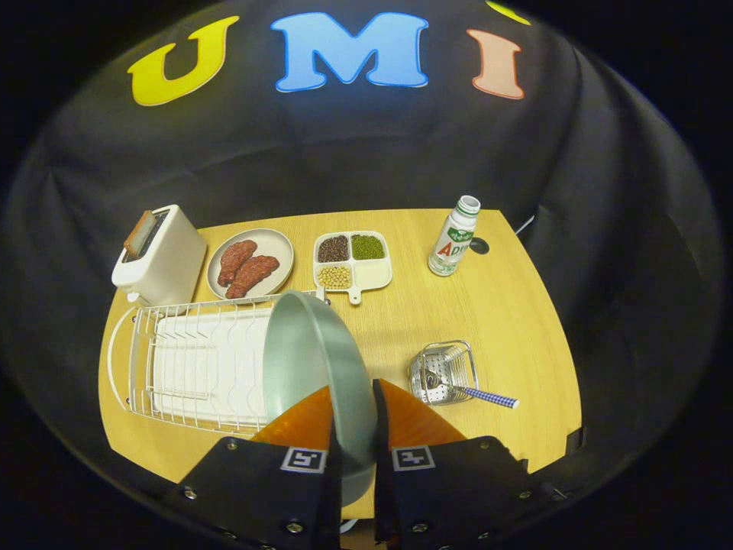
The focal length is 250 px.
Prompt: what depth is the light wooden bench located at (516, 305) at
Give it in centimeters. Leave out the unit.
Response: 45.6

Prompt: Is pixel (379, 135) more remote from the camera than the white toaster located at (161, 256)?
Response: Yes

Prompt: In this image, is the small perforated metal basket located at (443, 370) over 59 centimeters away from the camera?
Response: No

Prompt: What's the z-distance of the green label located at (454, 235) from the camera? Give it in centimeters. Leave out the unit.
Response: 39.9

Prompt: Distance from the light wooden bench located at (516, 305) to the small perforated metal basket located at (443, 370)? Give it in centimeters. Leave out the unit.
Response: 23.8

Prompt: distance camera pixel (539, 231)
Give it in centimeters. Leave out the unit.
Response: 72.7

